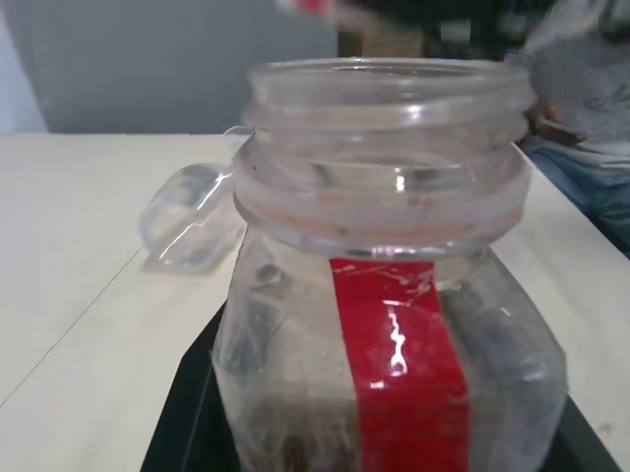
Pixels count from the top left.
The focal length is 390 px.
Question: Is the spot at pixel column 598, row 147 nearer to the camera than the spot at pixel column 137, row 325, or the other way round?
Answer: The spot at pixel column 137, row 325.

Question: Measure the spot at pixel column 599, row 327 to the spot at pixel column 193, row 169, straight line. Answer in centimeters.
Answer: ~31.7 centimetres.

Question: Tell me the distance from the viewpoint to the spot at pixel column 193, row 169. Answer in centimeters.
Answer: ~30.2 centimetres.

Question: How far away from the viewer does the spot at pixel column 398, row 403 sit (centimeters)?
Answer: ~7.1 centimetres.

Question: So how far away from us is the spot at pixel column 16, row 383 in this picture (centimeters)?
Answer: ~24.0 centimetres.

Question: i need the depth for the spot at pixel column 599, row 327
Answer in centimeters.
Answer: ~27.3 centimetres.

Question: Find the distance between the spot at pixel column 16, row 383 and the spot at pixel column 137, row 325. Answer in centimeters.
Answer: ~7.5 centimetres.

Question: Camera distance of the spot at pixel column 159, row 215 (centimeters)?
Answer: ~29.2 centimetres.

